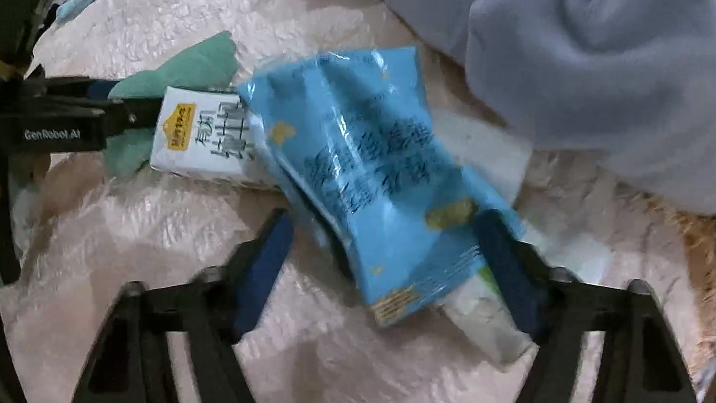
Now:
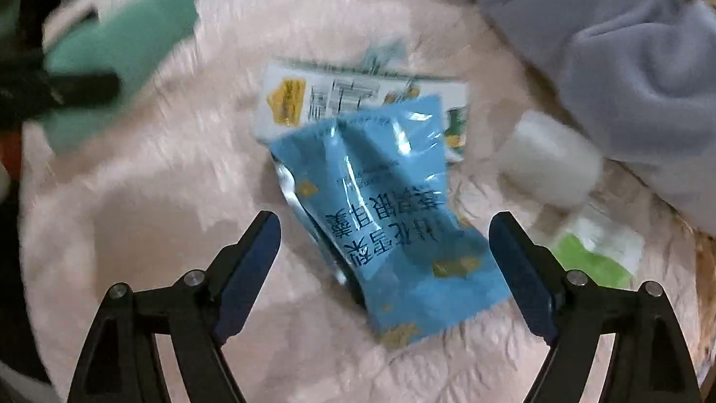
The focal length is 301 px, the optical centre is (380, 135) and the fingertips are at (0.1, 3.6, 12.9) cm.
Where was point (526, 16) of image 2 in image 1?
out of view
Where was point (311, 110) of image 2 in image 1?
[198, 134]
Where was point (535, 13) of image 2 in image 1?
out of view
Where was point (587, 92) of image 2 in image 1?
[499, 72]
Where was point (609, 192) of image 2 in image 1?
[558, 186]
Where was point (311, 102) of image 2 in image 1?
[198, 127]
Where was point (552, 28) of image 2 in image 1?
[458, 5]
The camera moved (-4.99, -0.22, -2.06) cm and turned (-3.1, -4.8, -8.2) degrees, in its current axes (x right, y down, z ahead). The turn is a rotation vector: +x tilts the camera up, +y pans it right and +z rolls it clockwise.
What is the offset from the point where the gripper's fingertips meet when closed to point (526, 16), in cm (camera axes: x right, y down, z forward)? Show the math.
Match in image 1: out of view, so can't triangulate
Depth by eye: about 19.8 cm
Right of the camera: about 11.2 cm
Down from the camera: about -9.2 cm
Offset = (right, down, depth) - fingertips = (11.2, -9.2, 19.8) - (0.1, 3.6, 12.9) = (11.1, -12.8, 6.9) cm
Between the fingers? no
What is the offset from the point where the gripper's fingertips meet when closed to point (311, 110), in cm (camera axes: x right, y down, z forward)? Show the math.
Match in image 1: (198, 134)
Lens distortion: too large to triangulate
Depth by eye: about 15.5 cm
Right of the camera = (x - centre x) * depth / focal length = (311 - 380) * 15.5 / 301 = -3.6 cm
Down from the camera = (y - centre y) * depth / focal length = (110 - 135) * 15.5 / 301 = -1.3 cm
Offset = (right, down, depth) - fingertips = (-3.6, -1.3, 15.5) - (0.1, 3.6, 12.9) = (-3.7, -4.9, 2.6) cm
Between the fingers? no
